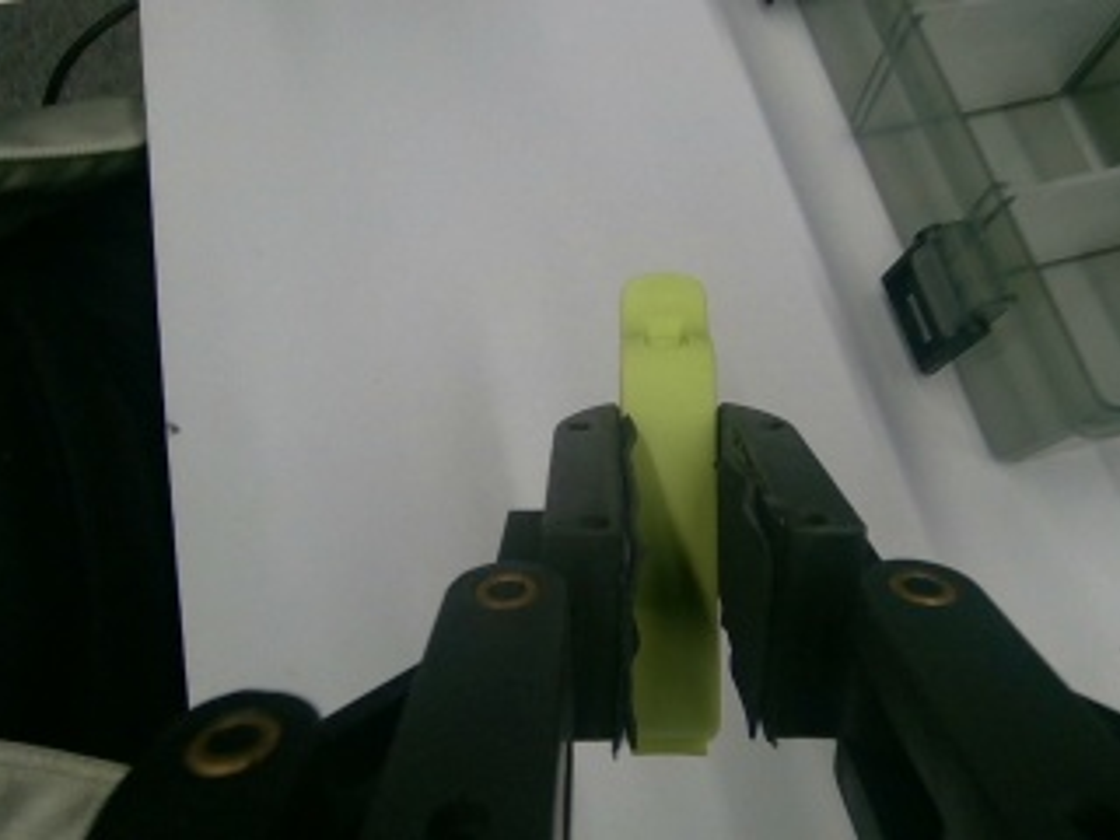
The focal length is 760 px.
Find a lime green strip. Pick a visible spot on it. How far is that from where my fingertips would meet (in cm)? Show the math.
Where the fingertips would meet: at (660, 478), depth ~ 11.2 cm
Lime green strip: at (666, 323), depth ~ 9.4 cm
Ahead = object depth - fingertip depth = 9.4 - 11.2 = -1.8 cm
Right of the fingertips ~ -0.1 cm
Down from the fingertips ~ -2.0 cm
Total distance = sqrt(ahead**2 + right**2 + down**2) = sqrt((-1.8)**2 + (-0.1)**2 + (-2.0)**2) = 2.7 cm
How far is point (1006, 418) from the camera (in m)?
0.166
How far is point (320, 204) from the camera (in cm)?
19.6
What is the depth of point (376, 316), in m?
0.186
